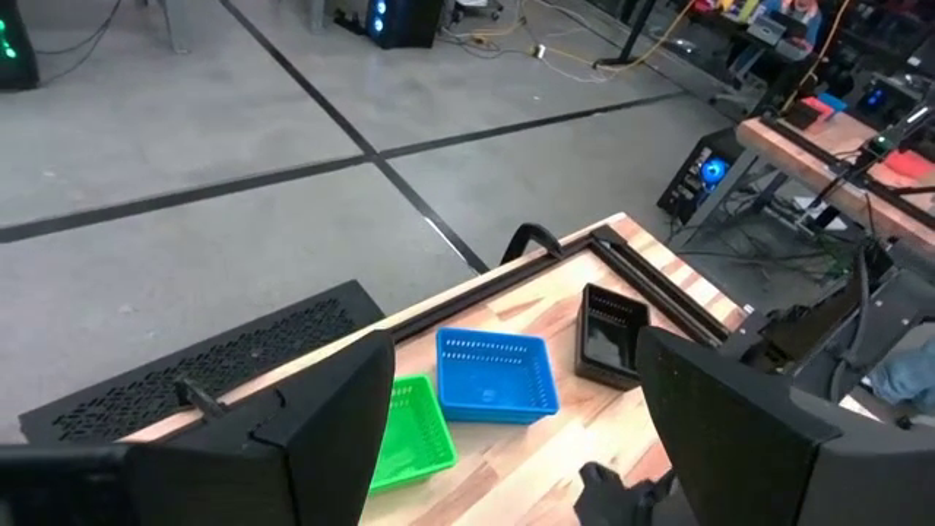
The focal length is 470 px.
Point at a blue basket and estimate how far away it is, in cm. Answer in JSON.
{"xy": [494, 371], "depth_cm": 67.3}
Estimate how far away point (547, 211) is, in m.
2.620
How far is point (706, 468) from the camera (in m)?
0.081
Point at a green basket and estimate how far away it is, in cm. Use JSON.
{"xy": [417, 447], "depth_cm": 57.2}
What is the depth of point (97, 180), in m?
1.837
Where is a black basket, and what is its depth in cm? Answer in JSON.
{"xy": [611, 316], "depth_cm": 80.9}
